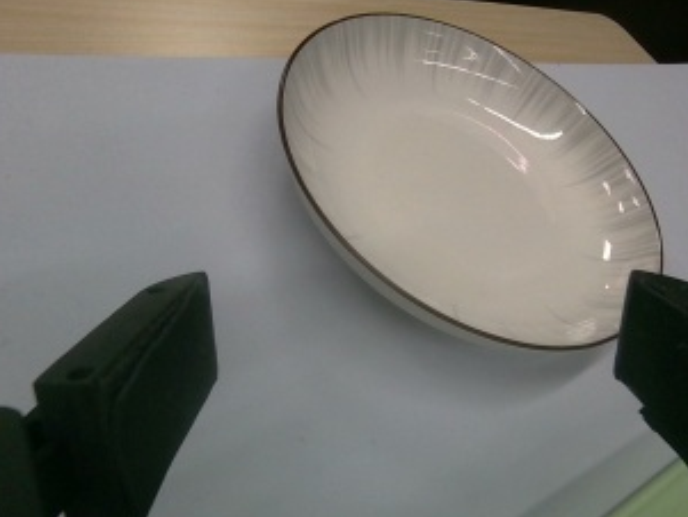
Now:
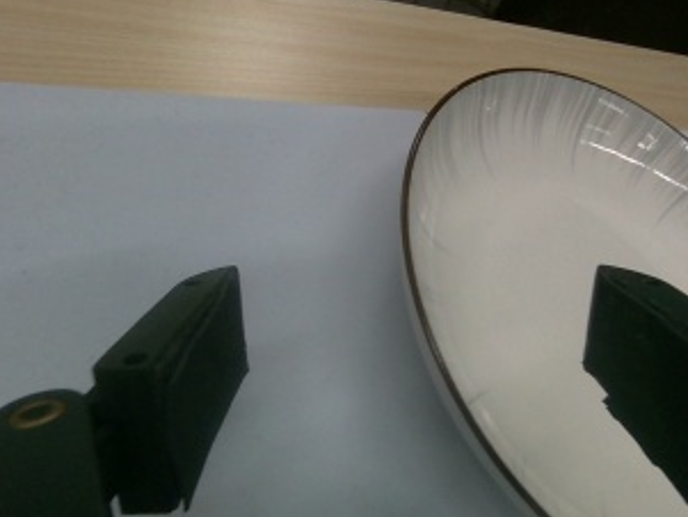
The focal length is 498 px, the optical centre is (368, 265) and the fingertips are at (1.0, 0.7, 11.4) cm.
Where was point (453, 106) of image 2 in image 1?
[320, 45]
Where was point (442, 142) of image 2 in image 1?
[316, 75]
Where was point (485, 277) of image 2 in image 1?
[369, 175]
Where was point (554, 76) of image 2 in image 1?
[405, 18]
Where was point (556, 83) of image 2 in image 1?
[408, 23]
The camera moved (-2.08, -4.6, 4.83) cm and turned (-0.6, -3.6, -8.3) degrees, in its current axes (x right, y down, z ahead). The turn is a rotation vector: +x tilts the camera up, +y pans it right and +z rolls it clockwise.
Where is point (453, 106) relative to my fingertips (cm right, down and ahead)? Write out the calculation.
In image 1: (320, 45)
Lens distortion: small
Without the rotation = (320, 45) rotated by (0.6, 3.6, 8.3) degrees = (384, 37)
Shift in x = 384 − 453 = -69 px
Pixels from centre = 384 − 368 = 16 px
Depth = (focal length × move right − pixels from centre × move ahead) / shift = (498 × (-2.08) − 16 × 4.83) / (-69) = (-1035.84 − 77.28) / (-69) = -1113.12 / (-69) = 16.1 cm
Right of the camera = (x − centre x) × depth / focal length = (453 − 368) × 16.1 / 498 = 2.7 cm
Down from the camera = (y − centre y) × depth / focal length = (106 − 265) × 16.1 / 498 = -5.1 cm
Offset = (right, down, depth) − fingertips = (2.7, -5.1, 16.1) − (1.0, 0.7, 11.4) = (1.7, -5.8, 4.7) cm
If I closed now, would that point be between the fingertips? no
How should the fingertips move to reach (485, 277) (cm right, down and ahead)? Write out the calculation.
In image 1: (369, 175)
Lens distortion: small
Without the rotation = (369, 175) rotated by (0.6, 3.6, 8.3) degrees = (414, 173)
Shift in y = 173 − 277 = -104 px
Pixels from centre = 173 − 265 = -92 px
Depth = (focal length × move down − pixels from centre × move ahead) / shift = (498 × (-4.6) − (-92) × 4.83) / (-104) = (-2290.8 − (-444.36)) / (-104) = -1846.44 / (-104) = 17.8 cm
Right of the camera = (x − centre x) × depth / focal length = (485 − 368) × 17.8 / 498 = 4.2 cm
Down from the camera = (y − centre y) × depth / focal length = (277 − 265) × 17.8 / 498 = 0.4 cm
Offset = (right, down, depth) − fingertips = (4.2, 0.4, 17.8) − (1.0, 0.7, 11.4) = (3.2, -0.3, 6.4) cm
If I closed now, would that point be between the fingertips? no
